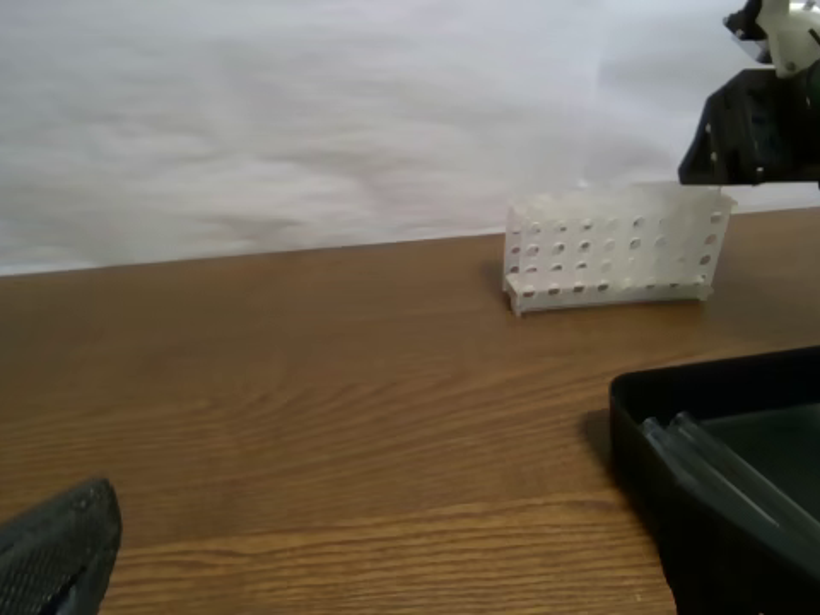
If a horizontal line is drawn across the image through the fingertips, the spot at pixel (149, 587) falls below it.
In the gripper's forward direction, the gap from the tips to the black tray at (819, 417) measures 235 millimeters.
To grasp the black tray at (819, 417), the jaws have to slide right.
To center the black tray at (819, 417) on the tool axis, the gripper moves 269 millimeters right and 149 millimeters down.
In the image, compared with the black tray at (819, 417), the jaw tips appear lower.
